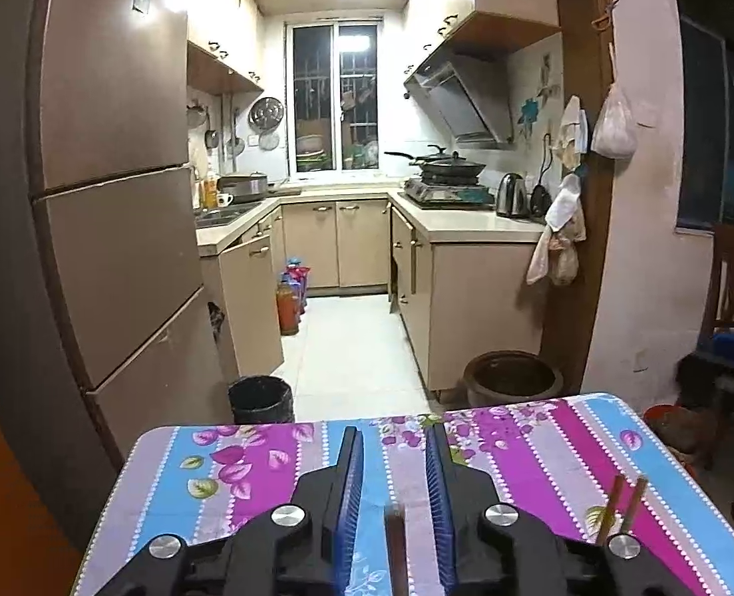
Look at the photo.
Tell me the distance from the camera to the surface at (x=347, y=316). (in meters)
2.80

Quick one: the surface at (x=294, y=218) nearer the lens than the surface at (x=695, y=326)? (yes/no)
no

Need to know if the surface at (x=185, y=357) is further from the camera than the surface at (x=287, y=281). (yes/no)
no

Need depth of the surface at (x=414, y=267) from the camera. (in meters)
1.95

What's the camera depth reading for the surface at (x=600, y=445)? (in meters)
0.48

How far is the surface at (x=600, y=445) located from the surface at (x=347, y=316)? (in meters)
2.37

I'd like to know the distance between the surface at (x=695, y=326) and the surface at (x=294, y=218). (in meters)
2.60

